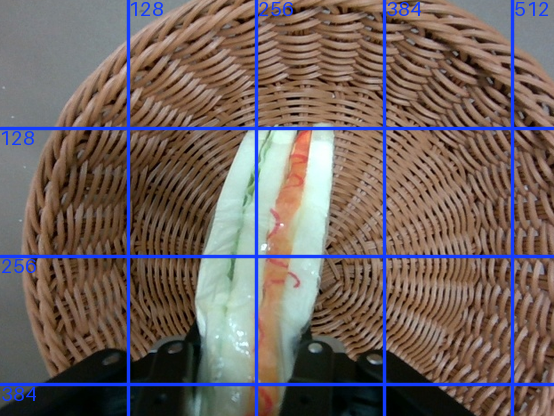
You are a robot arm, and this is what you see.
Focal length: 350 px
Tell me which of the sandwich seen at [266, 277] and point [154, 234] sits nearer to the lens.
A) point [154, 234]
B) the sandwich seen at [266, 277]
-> B
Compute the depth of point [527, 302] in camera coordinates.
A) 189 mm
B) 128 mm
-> A
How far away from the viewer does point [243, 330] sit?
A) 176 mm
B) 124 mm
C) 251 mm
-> B
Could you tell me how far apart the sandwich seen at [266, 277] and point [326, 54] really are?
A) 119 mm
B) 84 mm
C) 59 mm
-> A
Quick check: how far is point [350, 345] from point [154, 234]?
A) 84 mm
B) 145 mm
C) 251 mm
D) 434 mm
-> B
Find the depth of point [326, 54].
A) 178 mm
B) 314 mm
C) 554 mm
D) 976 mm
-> A
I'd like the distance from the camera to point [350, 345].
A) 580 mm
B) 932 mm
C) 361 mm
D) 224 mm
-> D
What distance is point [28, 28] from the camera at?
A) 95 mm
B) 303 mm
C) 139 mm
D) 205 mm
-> D
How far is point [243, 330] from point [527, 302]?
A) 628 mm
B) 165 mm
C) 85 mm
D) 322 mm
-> B
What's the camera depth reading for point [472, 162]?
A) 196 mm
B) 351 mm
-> A
